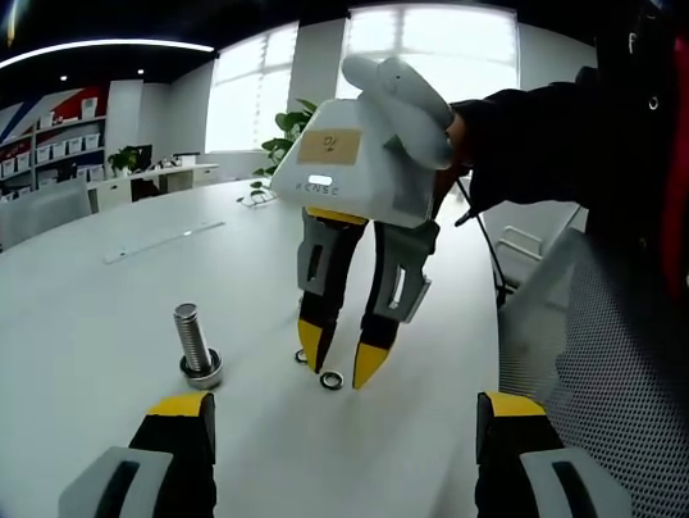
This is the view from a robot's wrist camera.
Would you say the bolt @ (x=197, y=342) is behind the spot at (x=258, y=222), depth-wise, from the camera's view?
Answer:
Nope.
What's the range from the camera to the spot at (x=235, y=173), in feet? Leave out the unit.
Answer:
11.3
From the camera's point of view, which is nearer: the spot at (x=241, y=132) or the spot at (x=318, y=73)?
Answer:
spot at (x=318, y=73)
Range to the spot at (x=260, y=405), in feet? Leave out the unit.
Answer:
0.6
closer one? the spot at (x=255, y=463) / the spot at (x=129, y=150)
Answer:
spot at (x=255, y=463)
